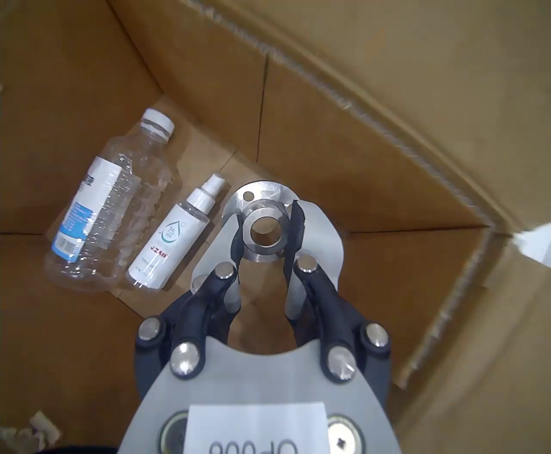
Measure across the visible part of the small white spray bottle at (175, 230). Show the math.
True size ≈ 3.6 cm
Opposite edges: (163, 221), (193, 243)
Size in the image = √((193 − 163)² + (243 − 221)²) = 37 px
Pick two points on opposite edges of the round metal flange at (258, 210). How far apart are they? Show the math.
True size ≈ 5.1 cm
Opposite edges: (246, 258), (267, 181)
Size in the image = √((267 − 246)² + (258 − 181)²) = 80 px
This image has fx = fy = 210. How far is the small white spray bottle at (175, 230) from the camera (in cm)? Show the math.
Distance = focal length × true size / size in the image = 210 × 3.6 / 37 = 20.4 cm
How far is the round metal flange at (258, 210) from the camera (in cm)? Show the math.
Distance = focal length × true size / size in the image = 210 × 5.1 / 80 = 13.4 cm
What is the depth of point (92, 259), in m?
0.178
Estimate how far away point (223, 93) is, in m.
0.149
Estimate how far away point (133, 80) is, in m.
0.192
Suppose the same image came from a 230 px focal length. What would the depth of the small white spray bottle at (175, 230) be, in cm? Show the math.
Distance = focal length × true size / size in the image = 230 × 3.6 / 37 = 22.4 cm
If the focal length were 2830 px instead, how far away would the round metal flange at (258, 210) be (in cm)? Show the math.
Distance = focal length × true size / size in the image = 2830 × 5.1 / 80 = 180.4 cm
